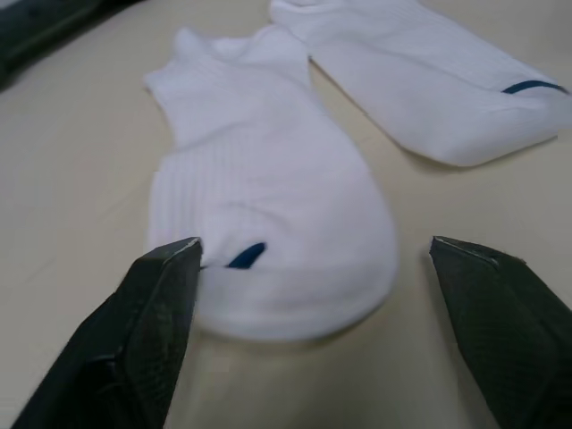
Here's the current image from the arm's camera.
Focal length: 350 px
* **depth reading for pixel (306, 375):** 94 millimeters.
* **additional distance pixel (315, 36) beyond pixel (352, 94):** 53 millimeters.
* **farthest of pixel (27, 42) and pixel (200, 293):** Pixel (27, 42).
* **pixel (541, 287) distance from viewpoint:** 65 millimeters.
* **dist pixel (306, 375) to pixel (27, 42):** 370 millimeters.
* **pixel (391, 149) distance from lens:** 144 millimeters.
